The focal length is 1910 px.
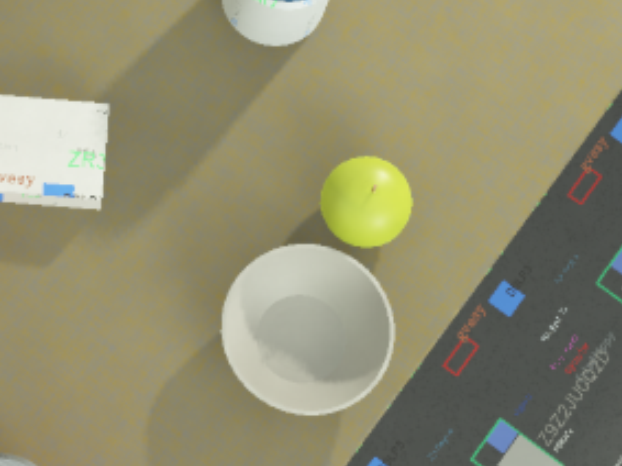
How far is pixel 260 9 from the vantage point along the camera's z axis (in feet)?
4.46

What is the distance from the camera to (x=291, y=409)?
1318mm

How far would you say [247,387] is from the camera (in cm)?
131.7

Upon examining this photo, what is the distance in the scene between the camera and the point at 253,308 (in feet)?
4.47

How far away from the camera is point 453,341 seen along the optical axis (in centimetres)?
217.1
